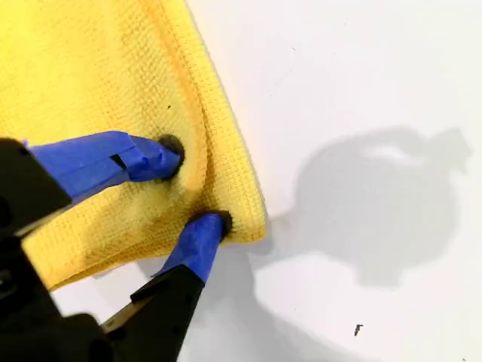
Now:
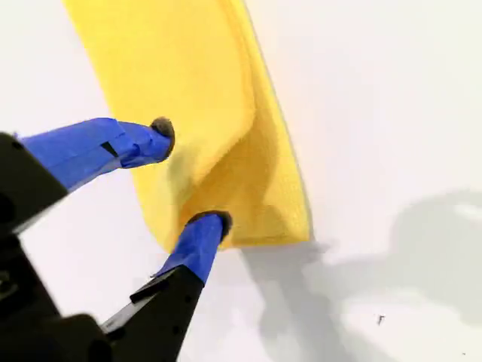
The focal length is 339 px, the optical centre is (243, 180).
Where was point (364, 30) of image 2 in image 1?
out of view
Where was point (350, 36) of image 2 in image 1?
out of view
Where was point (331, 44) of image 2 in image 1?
out of view
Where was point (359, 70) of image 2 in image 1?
out of view
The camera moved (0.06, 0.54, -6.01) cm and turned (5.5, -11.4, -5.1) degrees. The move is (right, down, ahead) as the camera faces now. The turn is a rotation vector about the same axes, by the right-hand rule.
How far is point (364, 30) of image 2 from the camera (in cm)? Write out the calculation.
In image 1: out of view, so can't triangulate
Depth by eye ≈ 15.1 cm
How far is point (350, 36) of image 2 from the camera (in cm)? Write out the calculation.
In image 1: out of view, so can't triangulate
Depth by eye ≈ 15.4 cm
